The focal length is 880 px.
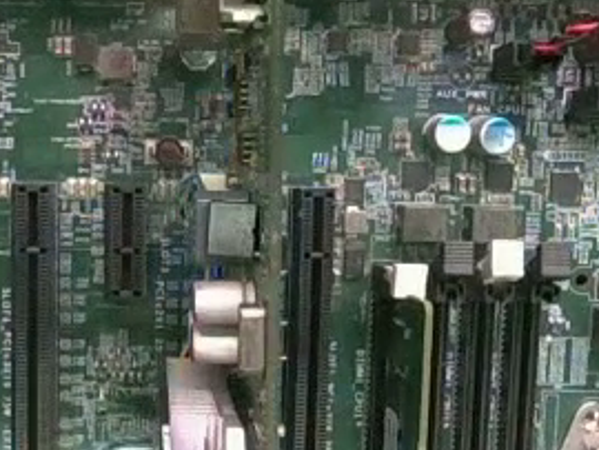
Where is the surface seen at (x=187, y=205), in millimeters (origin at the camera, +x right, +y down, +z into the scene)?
(-25, -4, 195)

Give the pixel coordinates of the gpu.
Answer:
(245,247)

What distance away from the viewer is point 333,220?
0.633 ft

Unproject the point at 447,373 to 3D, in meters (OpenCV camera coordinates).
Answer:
(0.032, 0.033, 0.203)

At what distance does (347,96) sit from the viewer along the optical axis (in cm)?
19.9

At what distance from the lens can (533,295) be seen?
0.196m

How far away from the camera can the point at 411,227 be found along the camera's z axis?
0.650ft

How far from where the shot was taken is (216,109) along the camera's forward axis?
0.640 ft

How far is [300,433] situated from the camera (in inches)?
7.86

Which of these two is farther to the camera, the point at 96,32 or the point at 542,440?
the point at 542,440

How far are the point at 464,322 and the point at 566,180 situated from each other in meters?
0.039

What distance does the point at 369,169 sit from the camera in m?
0.201

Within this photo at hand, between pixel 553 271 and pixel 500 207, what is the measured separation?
0.020 m

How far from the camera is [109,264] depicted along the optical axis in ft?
0.613

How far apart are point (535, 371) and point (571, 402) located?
0.015 metres

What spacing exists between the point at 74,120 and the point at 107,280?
1.43 inches

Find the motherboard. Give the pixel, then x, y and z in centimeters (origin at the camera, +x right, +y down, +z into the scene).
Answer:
(109, 116), at (-4.2, -2.4, 19.1)
